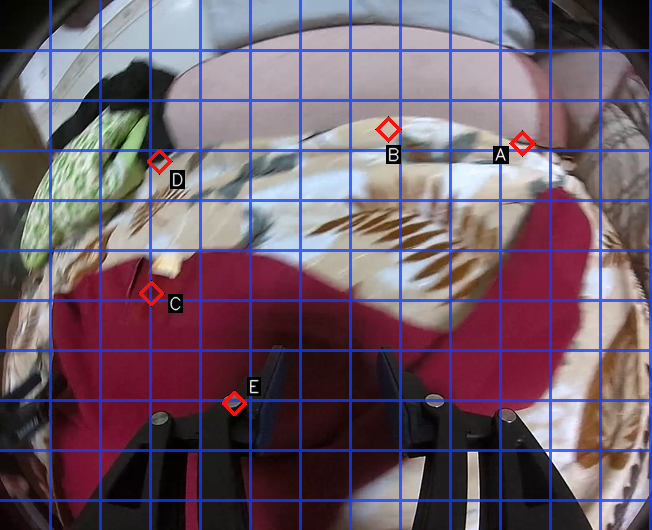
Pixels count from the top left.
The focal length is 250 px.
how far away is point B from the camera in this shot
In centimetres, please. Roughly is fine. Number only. 27
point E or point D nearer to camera point E
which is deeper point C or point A point A
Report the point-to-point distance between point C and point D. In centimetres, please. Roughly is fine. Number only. 30
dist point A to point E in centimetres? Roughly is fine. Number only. 44
